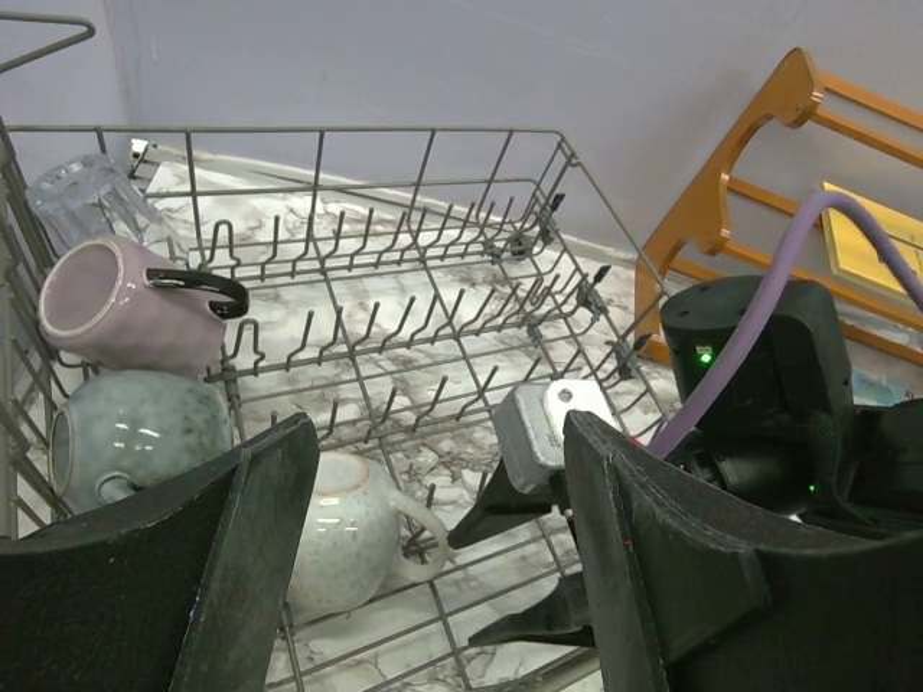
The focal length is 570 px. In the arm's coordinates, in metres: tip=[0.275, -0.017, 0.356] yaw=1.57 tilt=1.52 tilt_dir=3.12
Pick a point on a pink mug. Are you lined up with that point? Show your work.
Pink mug: pixel (120, 309)
Spot straight below the gripper: (325, 648)
Gap right in the picture ≈ -0.160 m
Gap up in the picture ≈ 0.159 m
Picture right, in the arm's axes = (cos(yaw), sin(yaw)) = (cos(1.57), sin(1.57)) = (0.001, 1.000)
Picture up, in the arm's axes = (-sin(yaw), cos(yaw)) = (-1.000, 0.001)
Move = gap right × picture right + gap up × picture up = -0.160 × (0.001, 1.000) + 0.159 × (-1.000, 0.001) = (-0.159, -0.160) m
New position = tip + move = (0.275, -0.017) + (-0.159, -0.160) = (0.116, -0.177) m
Length of the move = √((-0.159)² + (-0.160)²) = 0.226 m
Lined up (within 0.02 m)? 0.226 ≥ 0.02, so no
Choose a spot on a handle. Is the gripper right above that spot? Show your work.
Handle: pixel (232, 309)
Spot straight below the gripper: (325, 648)
Gap right in the picture ≈ -0.103 m
Gap up in the picture ≈ 0.197 m
Picture right, in the arm's axes = (cos(yaw), sin(yaw)) = (cos(1.57), sin(1.57)) = (0.001, 1.000)
Picture up, in the arm's axes = (-sin(yaw), cos(yaw)) = (-1.000, 0.001)
Move = gap right × picture right + gap up × picture up = -0.103 × (0.001, 1.000) + 0.197 × (-1.000, 0.001) = (-0.197, -0.103) m
New position = tip + move = (0.275, -0.017) + (-0.197, -0.103) = (0.078, -0.120) m
Length of the move = √((-0.197)² + (-0.103)²) = 0.222 m
Lined up (within 0.02 m)? 0.222 ≥ 0.02, so no
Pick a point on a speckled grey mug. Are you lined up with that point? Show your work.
Speckled grey mug: pixel (133, 428)
Spot straight below the gripper: (325, 648)
Gap right in the picture ≈ -0.132 m
Gap up in the picture ≈ 0.084 m
Picture right, in the arm's axes = (cos(yaw), sin(yaw)) = (cos(1.57), sin(1.57)) = (0.001, 1.000)
Picture up, in the arm's axes = (-sin(yaw), cos(yaw)) = (-1.000, 0.001)
Move = gap right × picture right + gap up × picture up = -0.132 × (0.001, 1.000) + 0.084 × (-1.000, 0.001) = (-0.084, -0.132) m
New position = tip + move = (0.275, -0.017) + (-0.084, -0.132) = (0.191, -0.149) m
Length of the move = √((-0.084)² + (-0.132)²) = 0.156 m
Lined up (within 0.02 m)? 0.156 ≥ 0.02, so no
